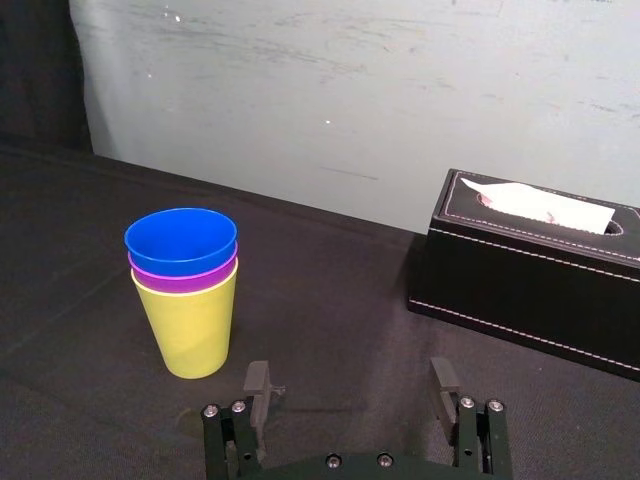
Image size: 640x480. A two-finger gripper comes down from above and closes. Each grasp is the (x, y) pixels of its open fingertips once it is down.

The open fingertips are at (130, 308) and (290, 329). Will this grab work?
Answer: No

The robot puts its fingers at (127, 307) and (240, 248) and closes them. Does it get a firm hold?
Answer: Yes

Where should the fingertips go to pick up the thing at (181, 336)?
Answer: [[113, 281], [253, 263]]

